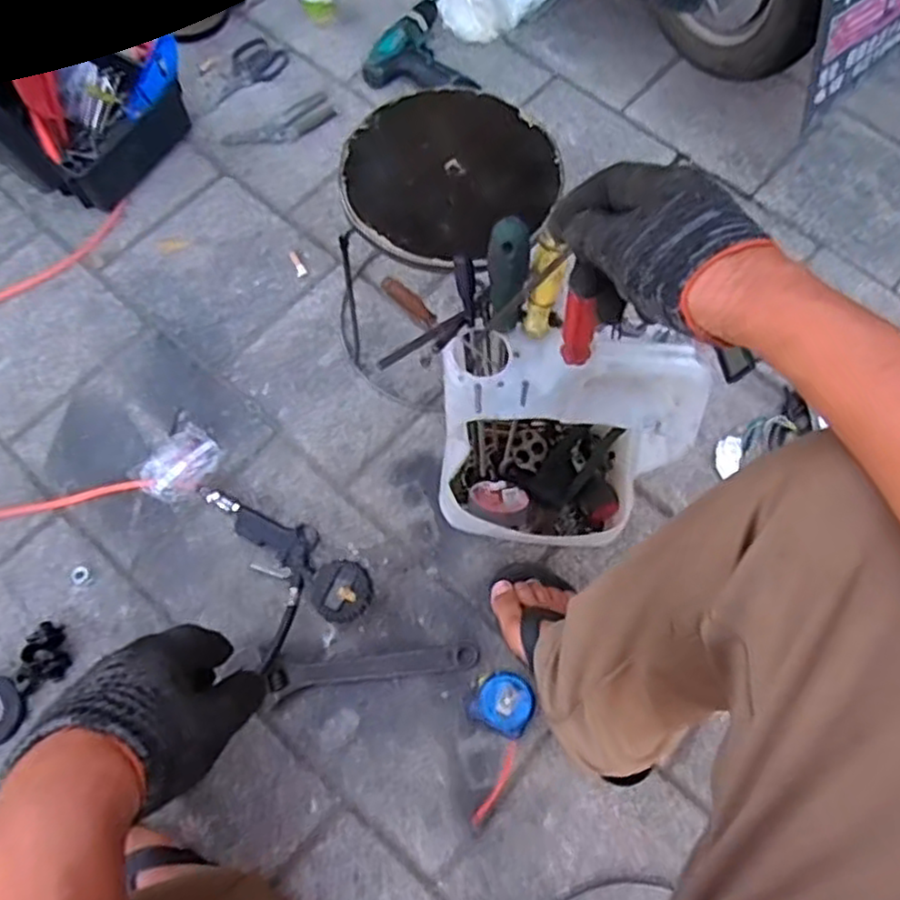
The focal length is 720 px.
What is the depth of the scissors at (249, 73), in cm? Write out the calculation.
Opposite edges: (217, 95), (289, 61)
Actual size parallel to the image plane ≈ 13.0 cm
Size in the image = sqrt((289 - 217)^2 + (95 - 61)^2) = 80 px
Distance from the camera = focal length * actual size / size in the image = 720 * 13.0 / 80 = 117.0 cm
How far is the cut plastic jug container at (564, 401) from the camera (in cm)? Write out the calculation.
Opposite edges: (442, 389), (712, 389)
Actual size parallel to the image plane ≈ 28.5 cm
Size in the image = 712 - 442 = 270 px
Distance from the camera = focal length * actual size / size in the image = 720 * 28.5 / 270 = 76.0 cm
